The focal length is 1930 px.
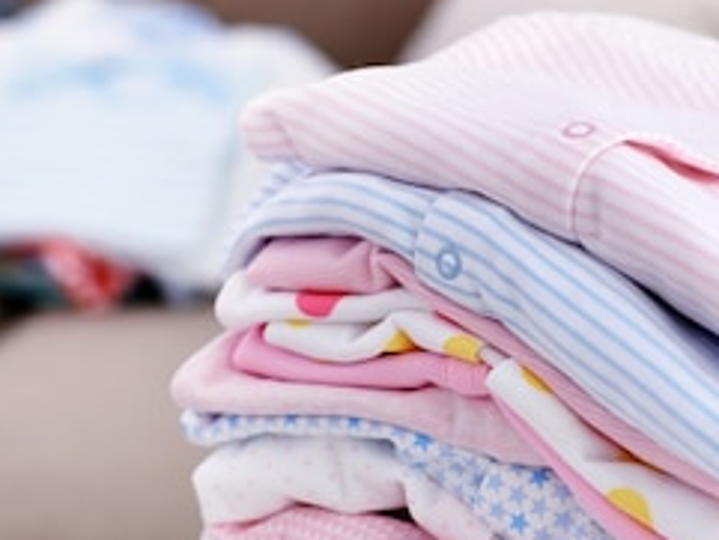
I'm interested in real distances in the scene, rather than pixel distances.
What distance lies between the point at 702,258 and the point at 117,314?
914 mm

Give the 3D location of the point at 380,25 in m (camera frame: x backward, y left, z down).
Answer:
(-1.81, -0.02, -0.23)

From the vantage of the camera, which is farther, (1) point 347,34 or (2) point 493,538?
(1) point 347,34

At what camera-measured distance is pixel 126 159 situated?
1.49 m

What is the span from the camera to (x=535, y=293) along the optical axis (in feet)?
2.27

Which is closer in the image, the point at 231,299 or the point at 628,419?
the point at 628,419

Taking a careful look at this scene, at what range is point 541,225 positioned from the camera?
2.32 ft

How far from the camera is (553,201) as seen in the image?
0.69 meters

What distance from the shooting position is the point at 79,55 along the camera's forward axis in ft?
5.16

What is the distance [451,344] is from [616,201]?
0.10 m

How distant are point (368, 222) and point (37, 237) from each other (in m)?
0.77

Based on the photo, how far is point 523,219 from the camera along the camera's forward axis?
0.72 meters

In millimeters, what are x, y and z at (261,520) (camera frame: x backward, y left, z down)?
(-801, 41, 103)

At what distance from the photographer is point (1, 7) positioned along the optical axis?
5.87 ft

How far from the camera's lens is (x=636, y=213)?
0.67 metres

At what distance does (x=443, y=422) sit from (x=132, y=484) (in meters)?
0.57

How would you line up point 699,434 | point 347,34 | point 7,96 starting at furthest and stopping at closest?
1. point 347,34
2. point 7,96
3. point 699,434

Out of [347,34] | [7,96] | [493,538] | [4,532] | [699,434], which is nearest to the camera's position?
[699,434]

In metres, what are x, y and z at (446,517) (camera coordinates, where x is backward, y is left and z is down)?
(-0.76, -0.03, 0.10)

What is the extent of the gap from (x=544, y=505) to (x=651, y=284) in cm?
10

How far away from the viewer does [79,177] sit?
149 cm

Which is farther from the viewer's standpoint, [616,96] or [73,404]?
[73,404]

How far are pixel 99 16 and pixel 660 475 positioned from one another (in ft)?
3.46
